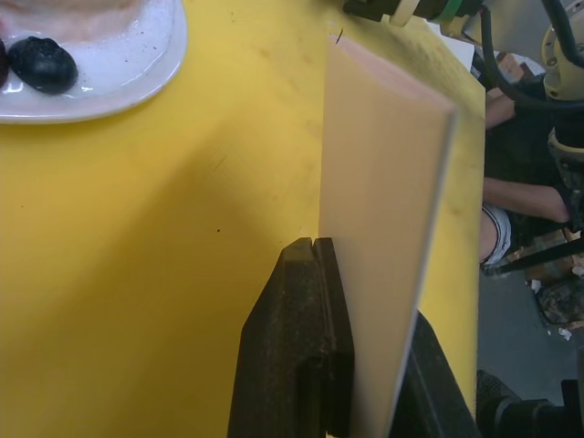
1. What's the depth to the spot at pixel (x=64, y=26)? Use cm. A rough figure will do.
It's 10 cm away.
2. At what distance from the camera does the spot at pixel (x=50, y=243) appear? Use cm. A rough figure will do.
It's 9 cm away.
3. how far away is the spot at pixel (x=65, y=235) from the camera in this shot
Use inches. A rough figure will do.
About 4 in.
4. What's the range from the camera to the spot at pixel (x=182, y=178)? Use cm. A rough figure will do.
Approximately 12 cm.
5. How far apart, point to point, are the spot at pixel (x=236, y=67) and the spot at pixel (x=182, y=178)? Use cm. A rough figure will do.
~7 cm
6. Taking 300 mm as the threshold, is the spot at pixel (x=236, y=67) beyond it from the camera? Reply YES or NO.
NO.
